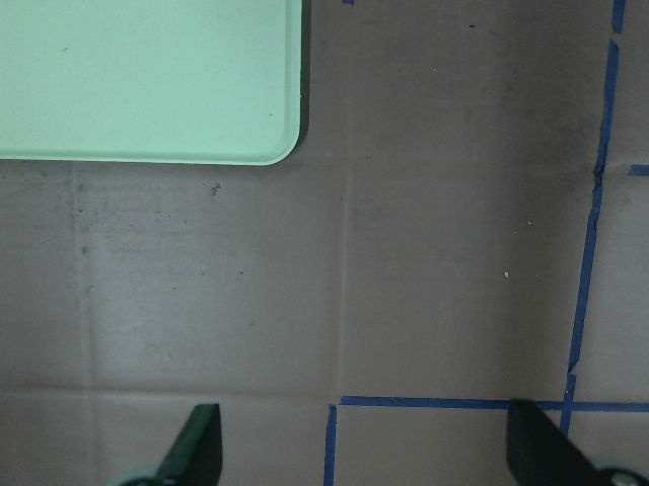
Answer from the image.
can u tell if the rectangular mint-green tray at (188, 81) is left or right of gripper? Left.
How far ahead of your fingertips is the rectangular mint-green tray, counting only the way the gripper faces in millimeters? 271 mm.
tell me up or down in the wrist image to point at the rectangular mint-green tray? Up.
